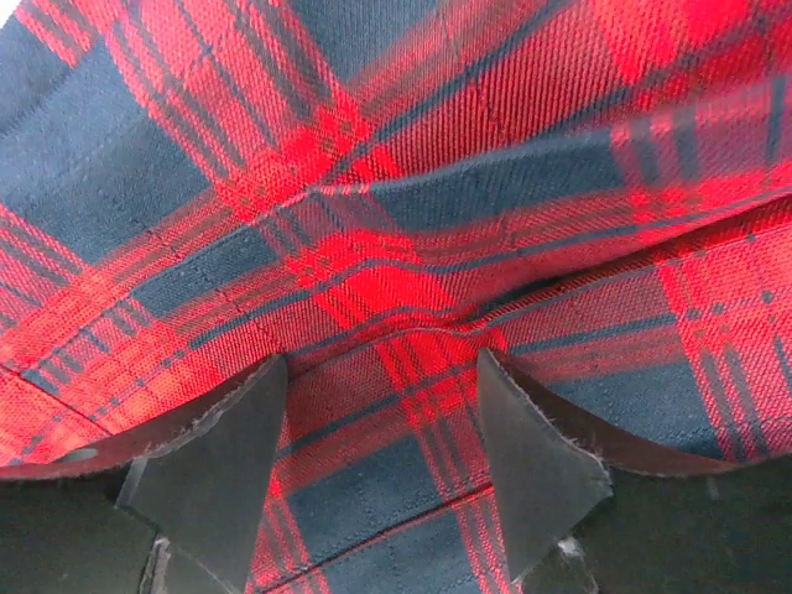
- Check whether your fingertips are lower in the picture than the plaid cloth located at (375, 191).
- Yes
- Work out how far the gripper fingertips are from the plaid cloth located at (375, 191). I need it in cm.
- Approx. 5.4 centimetres
